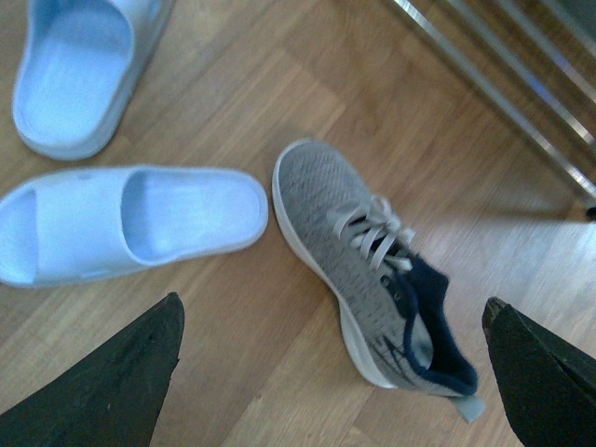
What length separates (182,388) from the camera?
0.339 m

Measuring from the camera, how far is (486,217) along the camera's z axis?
1.505 feet

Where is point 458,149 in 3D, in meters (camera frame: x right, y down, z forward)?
(0.199, -0.099, 0.459)

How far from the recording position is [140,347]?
0.077m

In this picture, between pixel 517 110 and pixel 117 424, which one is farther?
pixel 517 110

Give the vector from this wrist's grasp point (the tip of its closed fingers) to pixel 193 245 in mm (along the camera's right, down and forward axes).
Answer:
(-102, -7, 229)

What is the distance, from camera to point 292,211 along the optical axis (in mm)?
342

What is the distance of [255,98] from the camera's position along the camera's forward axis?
398 millimetres

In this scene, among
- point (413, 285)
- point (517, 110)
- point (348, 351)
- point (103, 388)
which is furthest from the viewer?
point (517, 110)

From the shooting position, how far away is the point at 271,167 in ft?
1.275

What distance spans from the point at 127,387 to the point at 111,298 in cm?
29.1

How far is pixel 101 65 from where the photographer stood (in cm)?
32.9

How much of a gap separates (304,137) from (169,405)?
296 mm

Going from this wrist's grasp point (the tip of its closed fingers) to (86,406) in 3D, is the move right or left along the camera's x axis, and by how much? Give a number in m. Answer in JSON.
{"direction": "left", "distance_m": 0.044}

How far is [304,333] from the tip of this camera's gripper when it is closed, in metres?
0.283

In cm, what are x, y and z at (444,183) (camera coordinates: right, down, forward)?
(17.7, -5.5, 44.8)

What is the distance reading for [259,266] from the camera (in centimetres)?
36.8

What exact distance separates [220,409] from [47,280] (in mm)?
187

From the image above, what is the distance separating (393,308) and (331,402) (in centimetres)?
15.0

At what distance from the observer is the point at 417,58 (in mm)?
457

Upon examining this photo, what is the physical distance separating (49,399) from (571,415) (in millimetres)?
96

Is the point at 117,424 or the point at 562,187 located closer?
the point at 117,424

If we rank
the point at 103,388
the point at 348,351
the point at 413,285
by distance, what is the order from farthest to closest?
1. the point at 348,351
2. the point at 413,285
3. the point at 103,388

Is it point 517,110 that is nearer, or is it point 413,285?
point 413,285

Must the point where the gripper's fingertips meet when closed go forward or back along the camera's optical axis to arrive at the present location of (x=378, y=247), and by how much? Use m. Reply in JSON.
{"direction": "forward", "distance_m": 0.189}

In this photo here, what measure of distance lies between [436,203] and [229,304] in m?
0.266

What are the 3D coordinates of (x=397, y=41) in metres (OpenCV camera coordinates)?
(0.121, -0.231, 0.453)
